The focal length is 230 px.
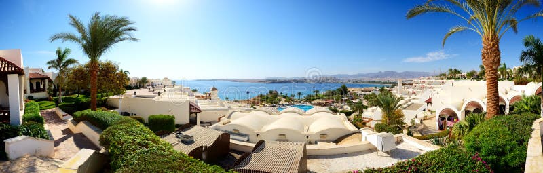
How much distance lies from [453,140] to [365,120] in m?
18.6

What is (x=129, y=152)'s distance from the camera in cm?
556

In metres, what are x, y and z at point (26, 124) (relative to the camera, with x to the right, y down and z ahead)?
(-8.57, 1.33, 8.05)

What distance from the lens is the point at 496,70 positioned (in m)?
9.89

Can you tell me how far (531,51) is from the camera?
1116 cm

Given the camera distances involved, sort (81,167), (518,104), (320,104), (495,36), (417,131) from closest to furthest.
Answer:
(81,167)
(495,36)
(518,104)
(417,131)
(320,104)

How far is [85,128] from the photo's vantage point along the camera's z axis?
33.7 feet

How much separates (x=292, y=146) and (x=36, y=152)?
7.90m

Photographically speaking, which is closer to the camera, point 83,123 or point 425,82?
point 83,123

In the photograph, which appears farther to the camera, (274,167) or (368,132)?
(368,132)

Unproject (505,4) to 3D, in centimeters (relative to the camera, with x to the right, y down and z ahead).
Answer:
(955, -336, 940)

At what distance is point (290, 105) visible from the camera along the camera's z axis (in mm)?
65500

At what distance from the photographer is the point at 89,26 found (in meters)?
12.9

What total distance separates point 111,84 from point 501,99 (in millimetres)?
33809

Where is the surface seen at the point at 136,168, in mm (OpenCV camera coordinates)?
(-2738, 1669, 4676)

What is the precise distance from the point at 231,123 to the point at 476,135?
12.9 metres

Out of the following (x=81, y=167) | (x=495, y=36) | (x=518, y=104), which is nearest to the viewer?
(x=81, y=167)

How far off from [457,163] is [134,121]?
951cm

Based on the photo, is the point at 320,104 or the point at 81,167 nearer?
the point at 81,167

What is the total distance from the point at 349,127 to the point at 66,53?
27232mm

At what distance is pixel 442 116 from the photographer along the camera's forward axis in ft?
72.7

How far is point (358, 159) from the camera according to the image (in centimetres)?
930

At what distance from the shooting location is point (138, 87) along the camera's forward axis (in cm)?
4928
